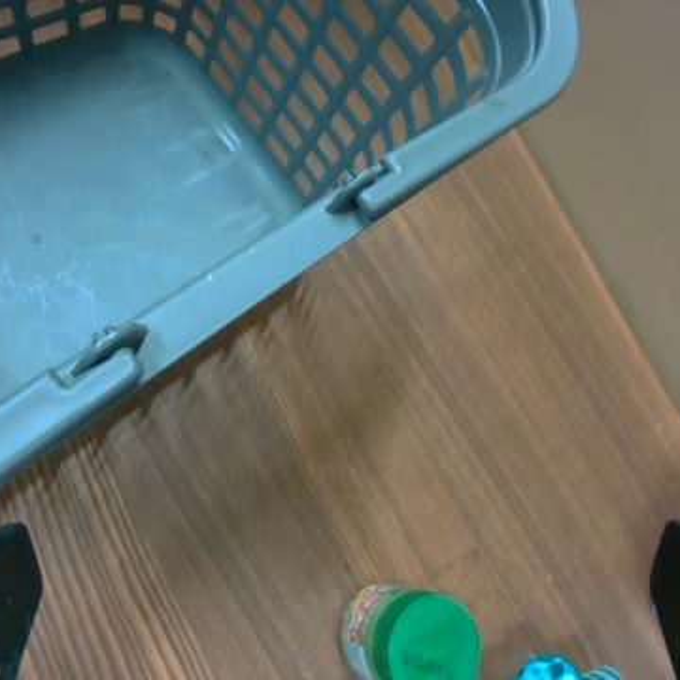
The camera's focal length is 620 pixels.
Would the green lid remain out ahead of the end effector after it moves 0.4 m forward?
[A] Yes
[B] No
B

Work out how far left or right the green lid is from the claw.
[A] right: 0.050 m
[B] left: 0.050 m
A

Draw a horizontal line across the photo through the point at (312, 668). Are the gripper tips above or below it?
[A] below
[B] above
B

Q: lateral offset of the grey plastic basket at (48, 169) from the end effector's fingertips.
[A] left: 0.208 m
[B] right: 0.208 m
A

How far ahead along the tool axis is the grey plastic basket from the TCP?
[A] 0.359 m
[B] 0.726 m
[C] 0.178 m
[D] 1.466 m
A

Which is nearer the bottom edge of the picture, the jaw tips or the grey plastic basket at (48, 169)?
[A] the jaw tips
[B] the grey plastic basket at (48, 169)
A

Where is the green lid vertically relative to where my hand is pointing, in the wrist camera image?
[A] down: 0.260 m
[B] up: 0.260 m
A

